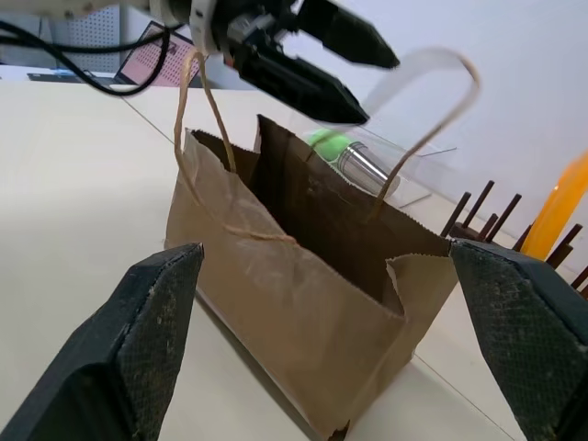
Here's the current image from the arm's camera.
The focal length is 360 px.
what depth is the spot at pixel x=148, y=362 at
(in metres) approx. 0.066 m
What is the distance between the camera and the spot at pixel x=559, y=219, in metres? approx. 0.333 m
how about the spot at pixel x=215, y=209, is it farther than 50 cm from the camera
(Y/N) N
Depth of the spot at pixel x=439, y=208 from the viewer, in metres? approx. 0.612 m
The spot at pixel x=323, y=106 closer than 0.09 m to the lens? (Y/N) N
